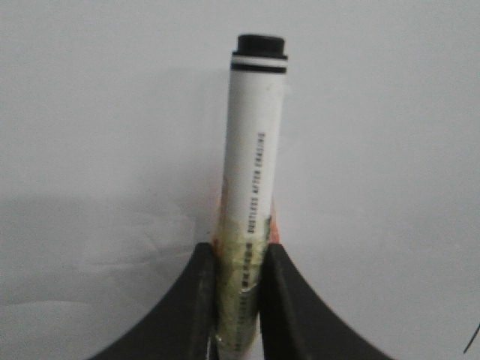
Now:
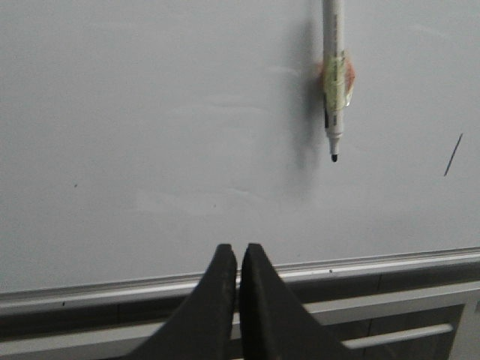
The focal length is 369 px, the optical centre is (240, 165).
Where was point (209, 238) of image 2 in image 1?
out of view
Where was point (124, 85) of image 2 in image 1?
out of view
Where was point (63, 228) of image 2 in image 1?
out of view
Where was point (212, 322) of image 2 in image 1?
on the gripper
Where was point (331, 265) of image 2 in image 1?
out of view
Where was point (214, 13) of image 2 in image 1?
out of view
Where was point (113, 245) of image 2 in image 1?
out of view
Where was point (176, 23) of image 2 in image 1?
out of view
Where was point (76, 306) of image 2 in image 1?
out of view
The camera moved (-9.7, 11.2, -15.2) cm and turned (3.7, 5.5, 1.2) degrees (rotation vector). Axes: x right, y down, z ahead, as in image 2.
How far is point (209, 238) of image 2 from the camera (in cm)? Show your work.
Same point in image 1: out of view, so can't triangulate
Depth by eye ≈ 31.2 cm
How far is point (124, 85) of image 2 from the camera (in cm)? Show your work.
Same point in image 1: out of view, so can't triangulate
Depth by eye ≈ 25.4 cm
